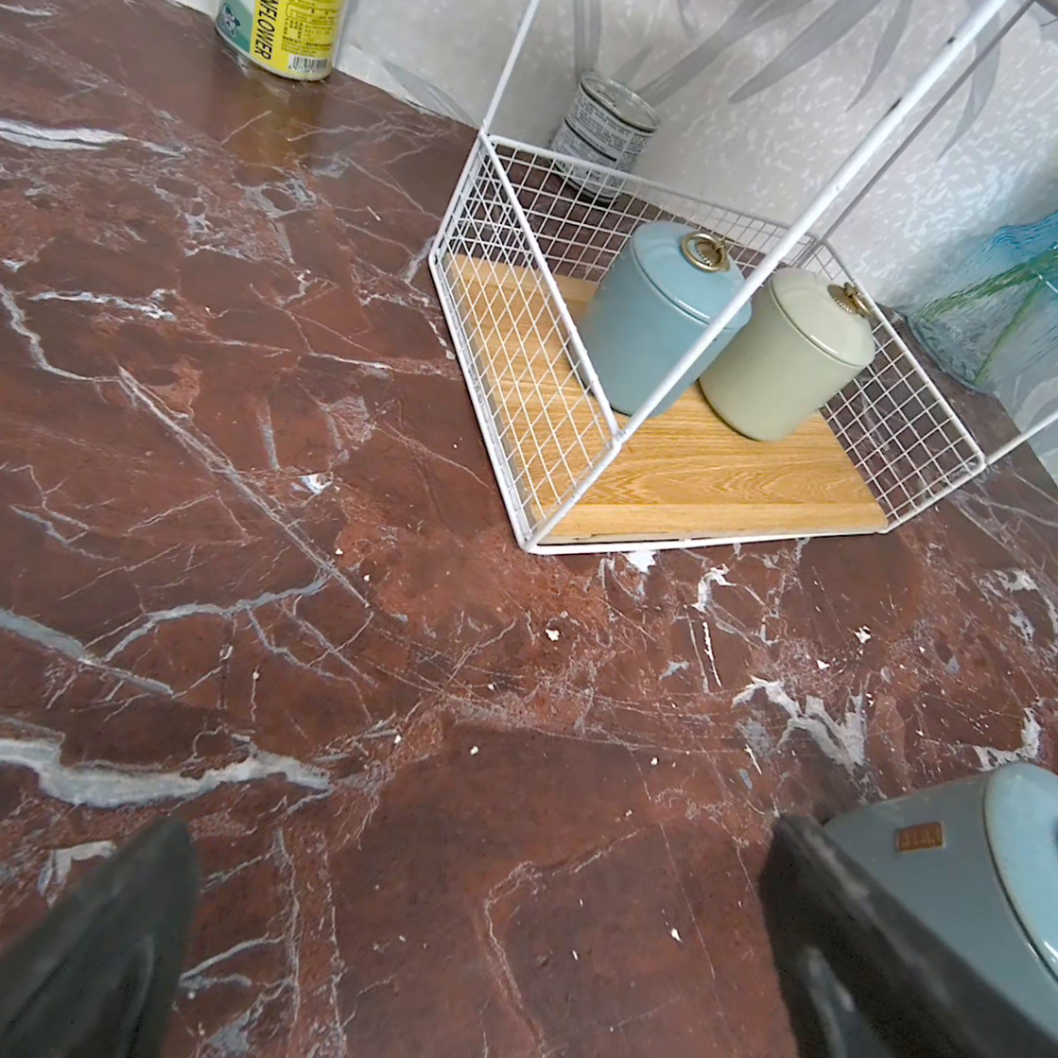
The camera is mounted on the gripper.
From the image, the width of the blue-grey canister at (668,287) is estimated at 6cm.
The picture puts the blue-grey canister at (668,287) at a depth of 32cm.
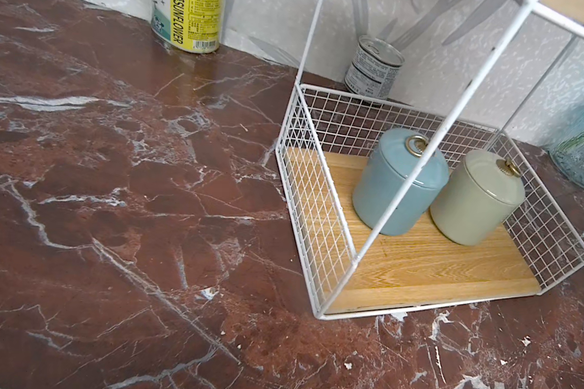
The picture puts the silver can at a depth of 50cm.
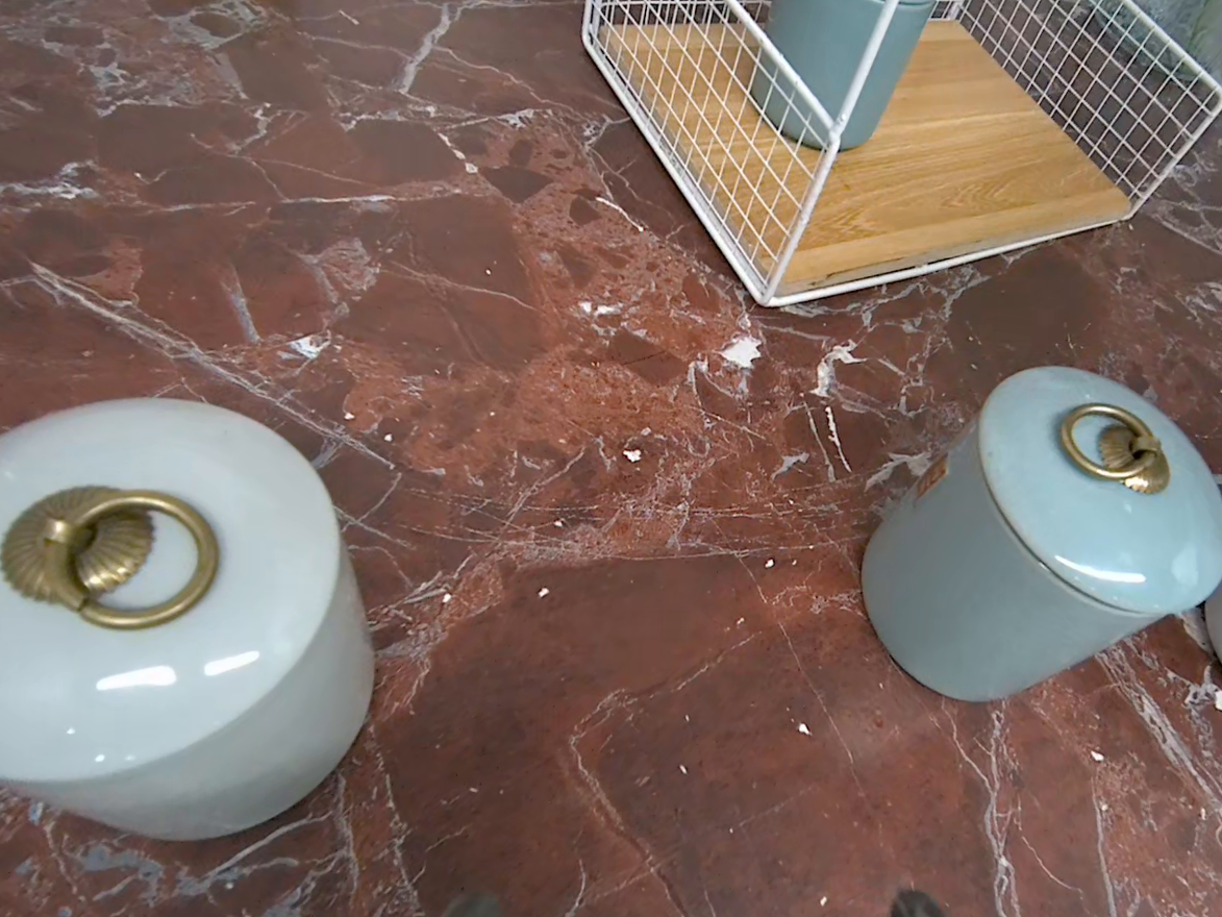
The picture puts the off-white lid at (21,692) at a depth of 11cm.
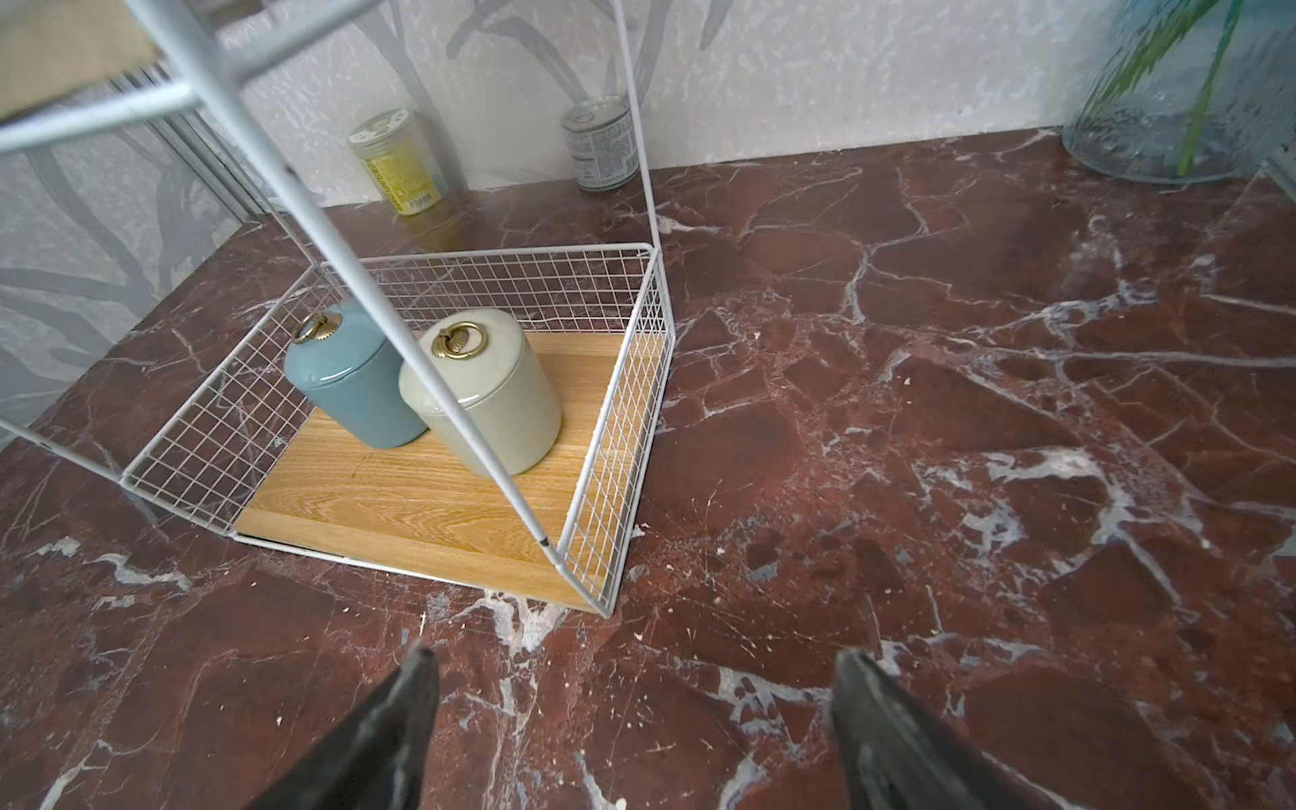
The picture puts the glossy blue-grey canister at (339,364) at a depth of 29cm.
